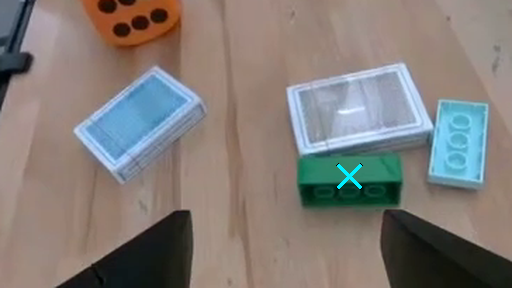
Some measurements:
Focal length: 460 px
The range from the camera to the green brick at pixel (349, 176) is 11 inches.
